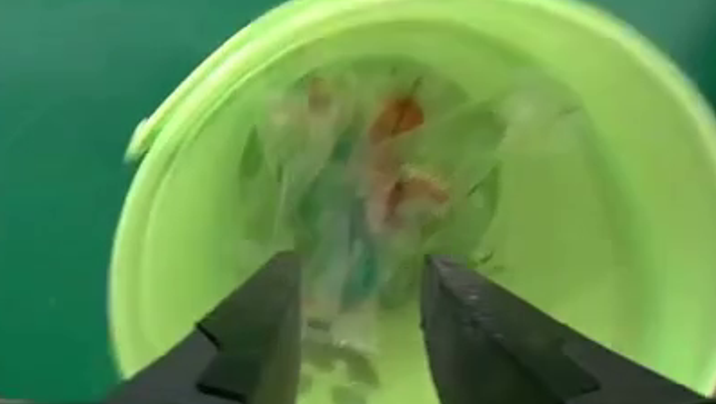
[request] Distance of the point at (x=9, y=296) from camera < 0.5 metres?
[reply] Yes.
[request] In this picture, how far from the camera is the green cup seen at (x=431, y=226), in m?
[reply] 0.235 metres.
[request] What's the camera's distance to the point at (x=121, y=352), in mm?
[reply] 131 millimetres.
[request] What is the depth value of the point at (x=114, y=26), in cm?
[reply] 21.7 centimetres.
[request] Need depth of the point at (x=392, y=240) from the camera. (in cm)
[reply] 23.4 centimetres.
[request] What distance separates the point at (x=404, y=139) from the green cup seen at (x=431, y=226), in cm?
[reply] 3.7 centimetres.
